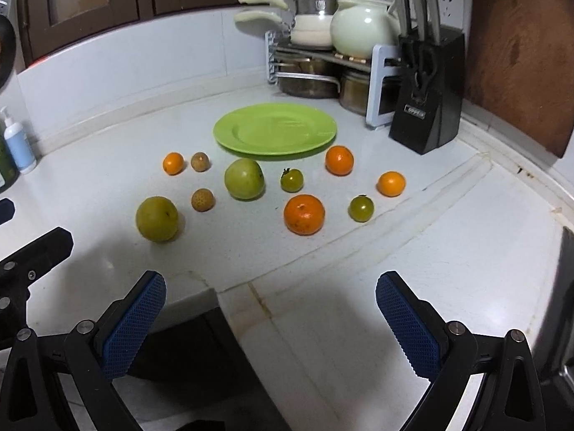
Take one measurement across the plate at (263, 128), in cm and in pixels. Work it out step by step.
Physical size: about 21.8 cm
Edges: (213, 129), (336, 129)
Size in the image = 336 - 213 = 123 px
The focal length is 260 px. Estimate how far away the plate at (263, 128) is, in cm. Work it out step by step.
Depth = focal length * physical size / size in the image = 260 * 21.8 / 123 = 46.1 cm
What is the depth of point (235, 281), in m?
0.227
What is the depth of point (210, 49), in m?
0.607
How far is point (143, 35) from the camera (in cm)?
49.5
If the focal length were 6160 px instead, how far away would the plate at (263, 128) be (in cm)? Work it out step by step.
Depth = focal length * physical size / size in the image = 6160 * 21.8 / 123 = 1091.8 cm
